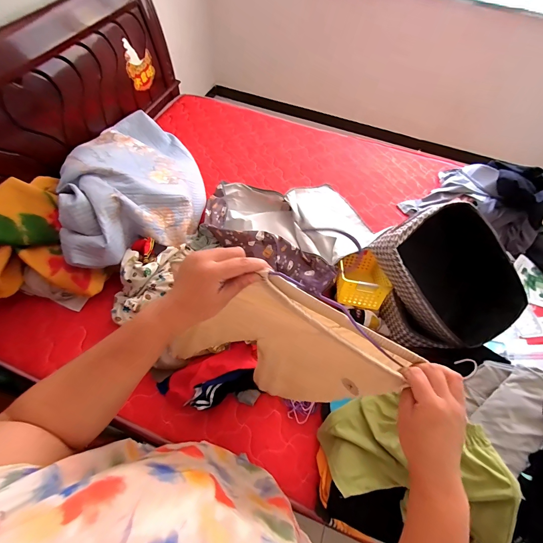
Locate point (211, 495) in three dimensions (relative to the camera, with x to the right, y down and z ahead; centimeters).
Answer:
(-6.1, 22.4, 28.1)

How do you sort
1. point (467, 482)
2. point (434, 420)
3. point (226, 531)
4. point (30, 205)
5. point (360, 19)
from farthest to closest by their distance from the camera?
point (360, 19), point (30, 205), point (467, 482), point (434, 420), point (226, 531)

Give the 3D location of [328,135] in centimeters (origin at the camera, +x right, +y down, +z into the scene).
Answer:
(32.0, -78.0, 162.5)

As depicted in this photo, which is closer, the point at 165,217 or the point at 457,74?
the point at 165,217

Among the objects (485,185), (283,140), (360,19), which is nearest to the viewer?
(485,185)

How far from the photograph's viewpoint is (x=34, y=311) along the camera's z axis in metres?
1.033

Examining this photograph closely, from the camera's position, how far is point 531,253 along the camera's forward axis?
50.91 inches

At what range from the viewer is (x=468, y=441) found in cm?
64.3

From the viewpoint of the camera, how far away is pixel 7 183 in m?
0.978

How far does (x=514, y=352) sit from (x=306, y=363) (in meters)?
1.030

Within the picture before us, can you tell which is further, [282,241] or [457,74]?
[457,74]

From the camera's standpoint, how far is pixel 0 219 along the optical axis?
3.105 ft

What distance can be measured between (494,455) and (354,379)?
0.423 metres

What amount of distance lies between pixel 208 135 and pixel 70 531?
1.700m

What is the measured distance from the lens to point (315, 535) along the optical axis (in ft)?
3.608

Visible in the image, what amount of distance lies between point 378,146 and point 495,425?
1.428 metres

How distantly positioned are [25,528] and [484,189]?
66.88 inches

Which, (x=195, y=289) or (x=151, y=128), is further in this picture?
(x=151, y=128)

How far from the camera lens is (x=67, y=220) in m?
0.939

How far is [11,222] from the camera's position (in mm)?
924

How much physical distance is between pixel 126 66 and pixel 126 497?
5.484 ft

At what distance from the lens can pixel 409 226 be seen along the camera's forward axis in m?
0.854

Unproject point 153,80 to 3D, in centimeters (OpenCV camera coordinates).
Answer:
(-63.9, -102.6, 148.4)
